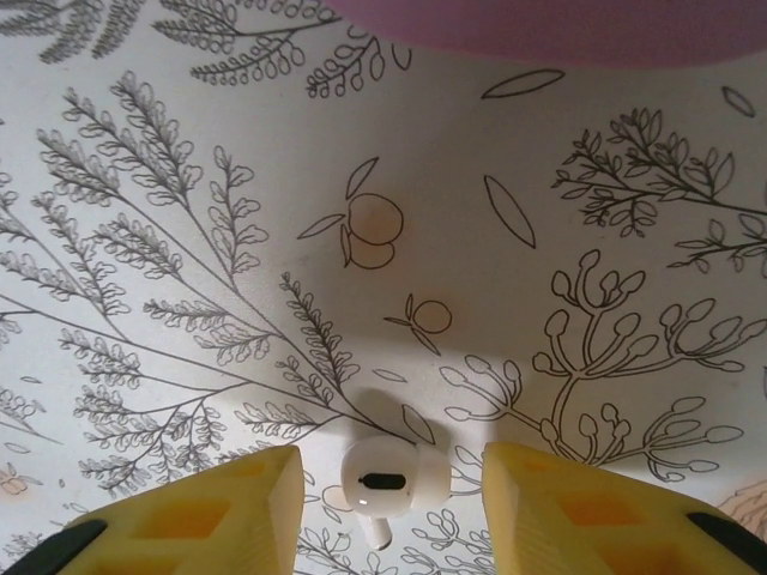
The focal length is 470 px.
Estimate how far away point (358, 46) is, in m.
0.066
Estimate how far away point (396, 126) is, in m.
0.070
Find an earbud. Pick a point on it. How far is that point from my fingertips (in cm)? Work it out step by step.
Where the fingertips would meet: pixel (392, 465), depth ~ 9.3 cm
Earbud: pixel (386, 479), depth ~ 8.4 cm
Forward = object depth - fingertip depth = 8.4 - 9.3 = -0.9 cm
Right of the fingertips ~ -0.1 cm
Down from the fingertips ~ -0.1 cm
Distance = sqrt(forward**2 + right**2 + down**2) = sqrt((-0.9)**2 + (-0.1)**2 + (-0.1)**2) = 0.9 cm
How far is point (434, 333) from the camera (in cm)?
8.6
